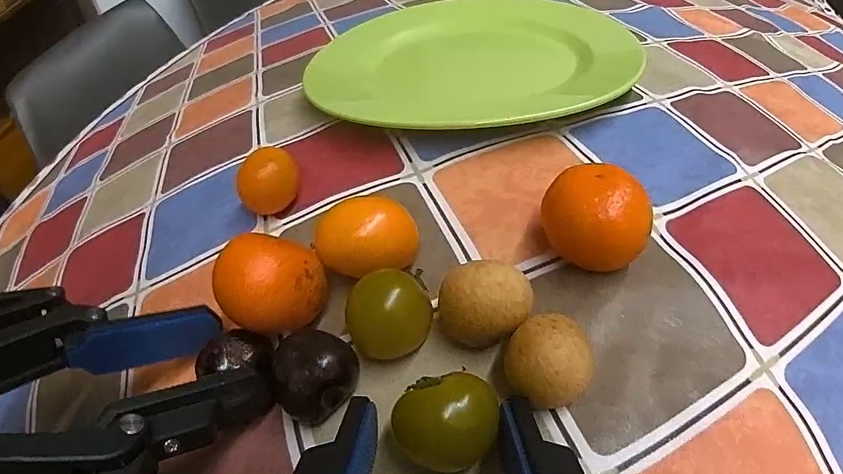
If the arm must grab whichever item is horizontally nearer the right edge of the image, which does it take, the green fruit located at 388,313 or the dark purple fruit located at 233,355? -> the green fruit
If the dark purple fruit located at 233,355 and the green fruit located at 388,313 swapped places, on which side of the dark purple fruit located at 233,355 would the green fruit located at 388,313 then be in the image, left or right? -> left
